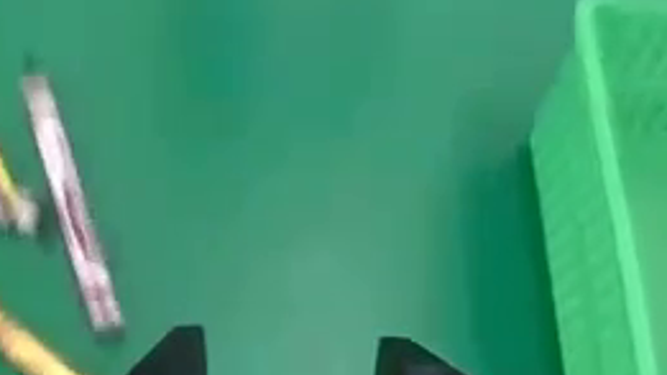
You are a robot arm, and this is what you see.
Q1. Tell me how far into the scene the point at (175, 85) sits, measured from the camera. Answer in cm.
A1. ~26.2 centimetres

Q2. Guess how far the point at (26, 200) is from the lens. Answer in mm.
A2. ~228 millimetres

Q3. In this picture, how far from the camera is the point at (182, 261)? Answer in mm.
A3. ~237 millimetres

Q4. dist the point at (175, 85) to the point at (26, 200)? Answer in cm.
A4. ~6.2 centimetres

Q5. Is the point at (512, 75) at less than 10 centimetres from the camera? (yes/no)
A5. No

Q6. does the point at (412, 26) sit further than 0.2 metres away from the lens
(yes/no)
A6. Yes

